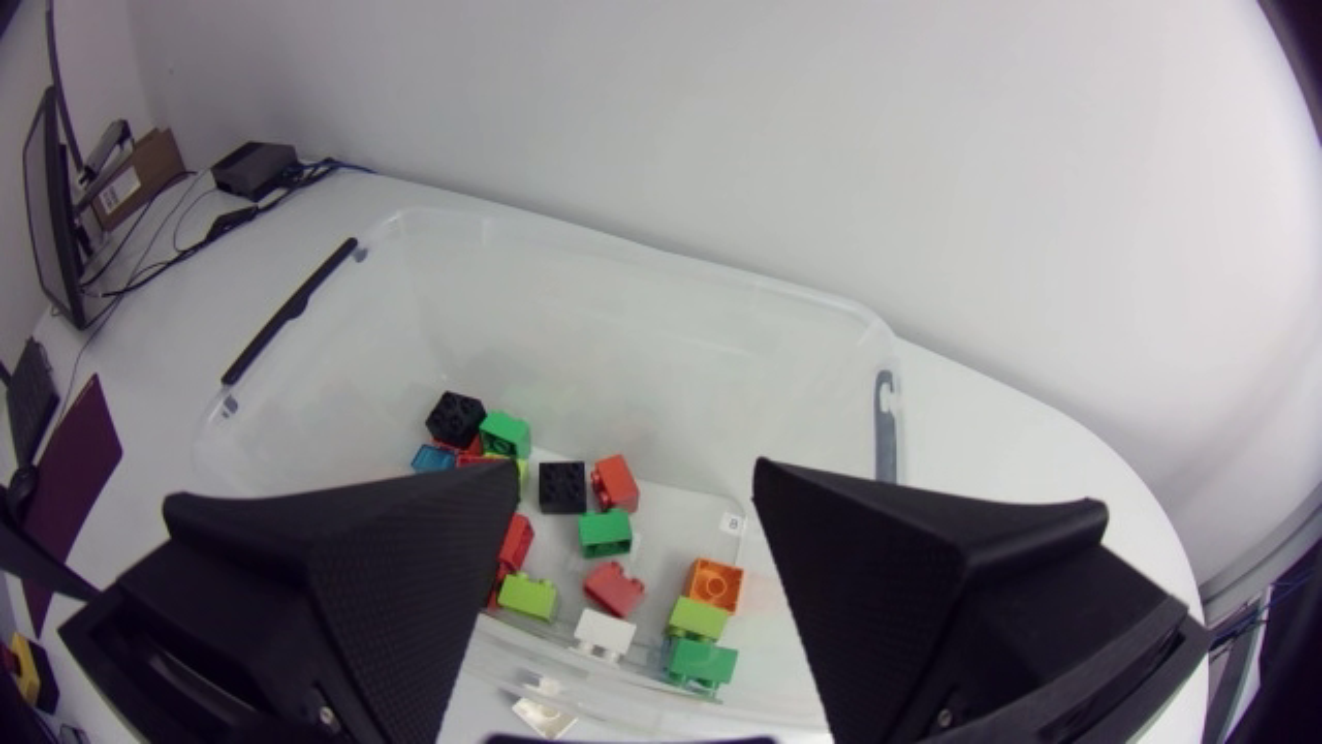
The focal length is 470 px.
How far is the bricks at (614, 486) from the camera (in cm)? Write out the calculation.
Actual size ≈ 3.5 cm
Edge pixels: (605, 457), (622, 508)
Apparent size = √((622 − 605)² + (508 − 457)²) = 54 px
Distance = focal length × actual size / apparent size = 470 × 3.5 / 54 = 30.5 cm
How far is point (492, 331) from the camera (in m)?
0.275
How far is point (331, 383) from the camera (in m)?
0.212
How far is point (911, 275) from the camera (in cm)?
41.5
